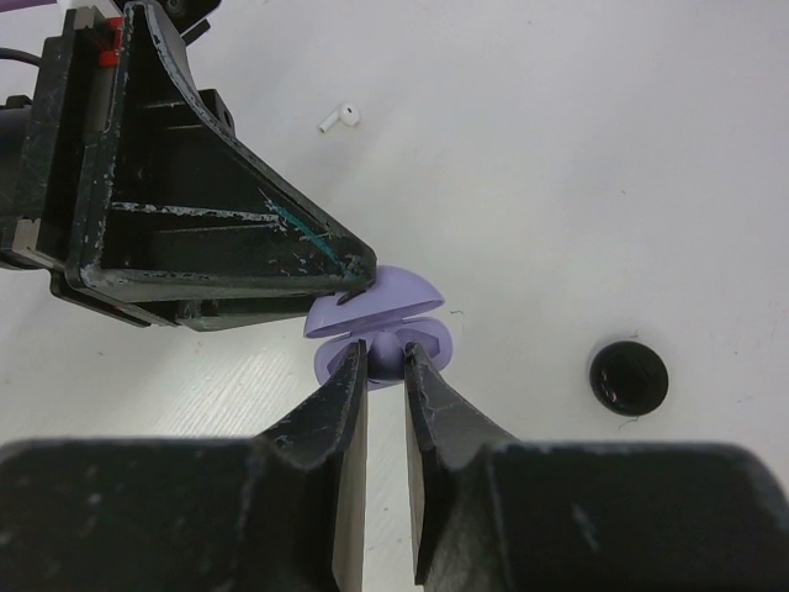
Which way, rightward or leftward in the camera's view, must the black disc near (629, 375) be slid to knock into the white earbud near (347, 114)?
leftward
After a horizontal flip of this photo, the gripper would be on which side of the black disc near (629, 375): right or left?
right
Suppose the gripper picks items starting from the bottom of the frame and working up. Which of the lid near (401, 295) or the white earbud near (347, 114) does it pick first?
the lid
